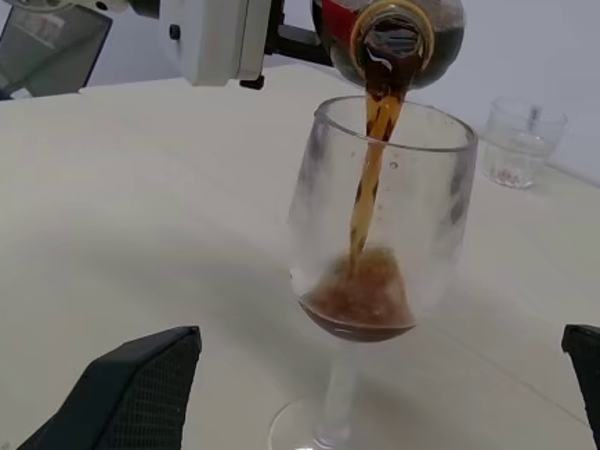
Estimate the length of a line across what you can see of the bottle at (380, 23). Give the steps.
Physical size ≈ 5.4 cm
Edge pixels: (314, 23), (465, 23)
Size in pixels = 465 − 314 = 151 px
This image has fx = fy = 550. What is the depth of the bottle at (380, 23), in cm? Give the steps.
Depth = focal length × physical size / size in pixels = 550 × 5.4 / 151 = 19.7 cm
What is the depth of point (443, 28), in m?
0.189
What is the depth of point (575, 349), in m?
0.100
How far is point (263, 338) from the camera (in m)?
0.368
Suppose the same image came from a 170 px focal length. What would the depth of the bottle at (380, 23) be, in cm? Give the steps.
Depth = focal length × physical size / size in pixels = 170 × 5.4 / 151 = 6.1 cm
